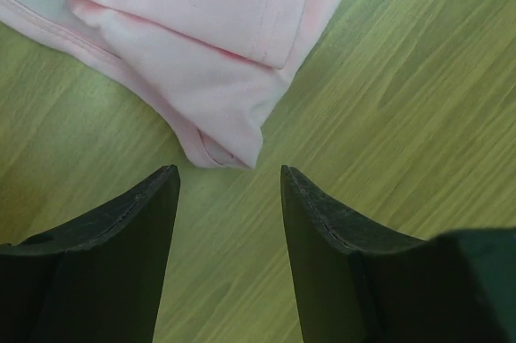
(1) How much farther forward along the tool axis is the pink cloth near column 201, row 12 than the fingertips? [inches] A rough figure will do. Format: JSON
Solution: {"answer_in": 2}
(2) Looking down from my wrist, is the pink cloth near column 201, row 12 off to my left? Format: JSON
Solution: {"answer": true}
